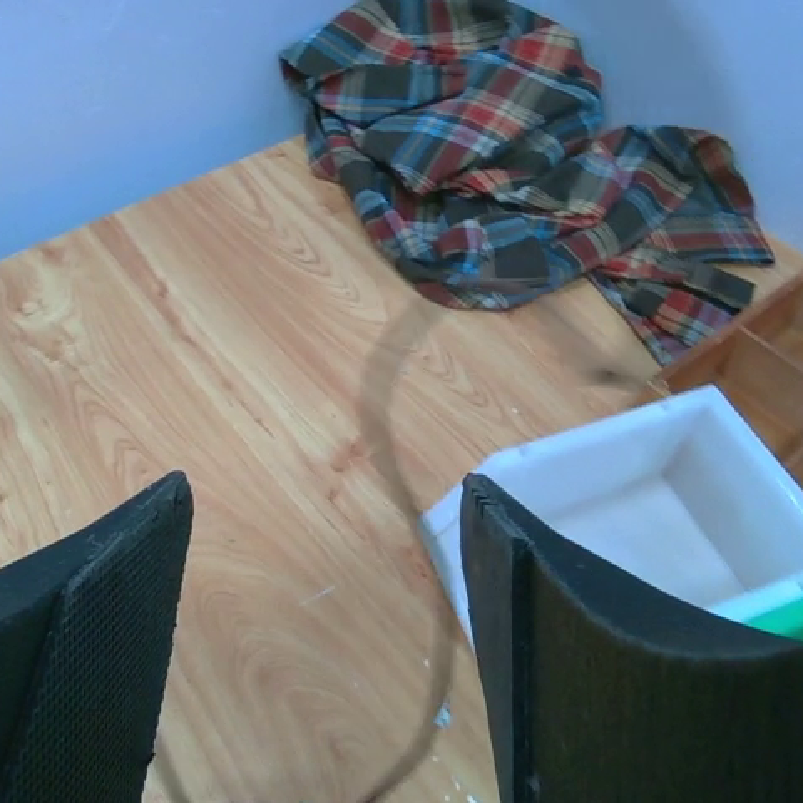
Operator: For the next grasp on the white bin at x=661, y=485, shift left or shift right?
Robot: Right.
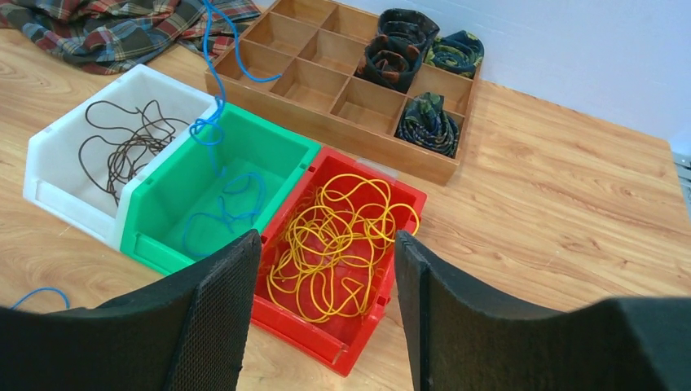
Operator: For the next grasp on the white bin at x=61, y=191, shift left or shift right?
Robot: Left.
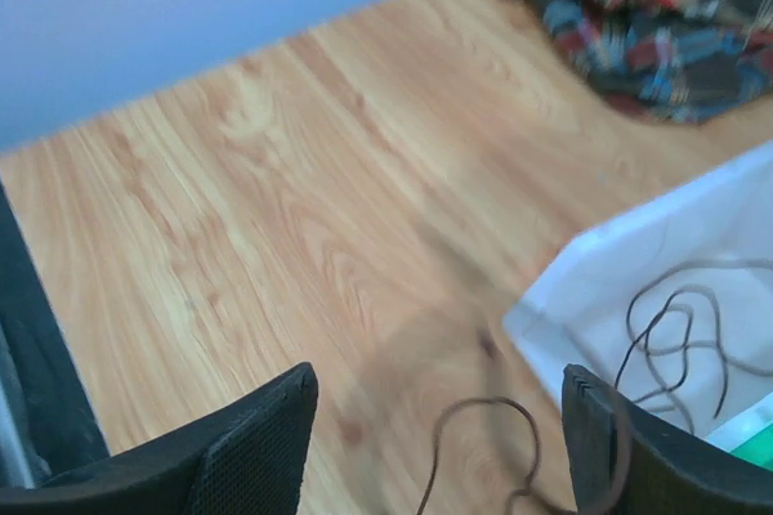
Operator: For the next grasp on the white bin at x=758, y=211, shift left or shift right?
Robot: Right.
